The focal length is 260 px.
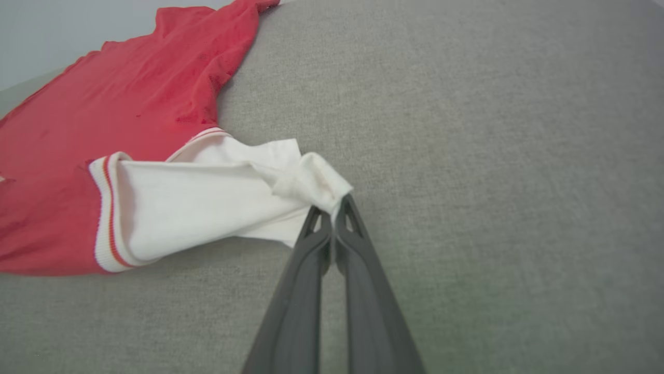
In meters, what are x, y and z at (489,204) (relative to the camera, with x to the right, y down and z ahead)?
(0.085, 0.011, 0.135)

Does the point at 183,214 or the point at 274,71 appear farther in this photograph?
the point at 274,71

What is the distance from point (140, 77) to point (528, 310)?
36.2 cm

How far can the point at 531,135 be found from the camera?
15.0cm

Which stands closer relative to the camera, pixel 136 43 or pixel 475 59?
pixel 475 59

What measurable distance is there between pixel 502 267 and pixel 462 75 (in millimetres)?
138

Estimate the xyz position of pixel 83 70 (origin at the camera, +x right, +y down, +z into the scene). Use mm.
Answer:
(-330, -150, 321)

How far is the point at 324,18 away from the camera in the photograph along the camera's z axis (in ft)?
0.879

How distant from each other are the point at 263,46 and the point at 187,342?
9.97 inches

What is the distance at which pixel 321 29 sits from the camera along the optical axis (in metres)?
0.253

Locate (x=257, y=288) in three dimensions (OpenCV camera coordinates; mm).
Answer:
(-39, 56, 135)

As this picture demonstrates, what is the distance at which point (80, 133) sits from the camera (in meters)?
0.229

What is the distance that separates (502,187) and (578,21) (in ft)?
0.633

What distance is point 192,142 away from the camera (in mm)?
171

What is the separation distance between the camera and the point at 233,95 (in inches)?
8.53

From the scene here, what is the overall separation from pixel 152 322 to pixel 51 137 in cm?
24.3

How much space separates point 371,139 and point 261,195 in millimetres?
81

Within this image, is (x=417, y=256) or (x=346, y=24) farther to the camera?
(x=346, y=24)

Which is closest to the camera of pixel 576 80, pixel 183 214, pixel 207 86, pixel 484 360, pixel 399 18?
pixel 484 360

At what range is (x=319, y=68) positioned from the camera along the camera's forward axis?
217mm

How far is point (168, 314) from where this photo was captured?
0.450 ft

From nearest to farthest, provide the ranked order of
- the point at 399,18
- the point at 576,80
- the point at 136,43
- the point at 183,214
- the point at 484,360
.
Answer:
the point at 484,360 → the point at 183,214 → the point at 576,80 → the point at 399,18 → the point at 136,43

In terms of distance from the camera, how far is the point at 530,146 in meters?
0.147
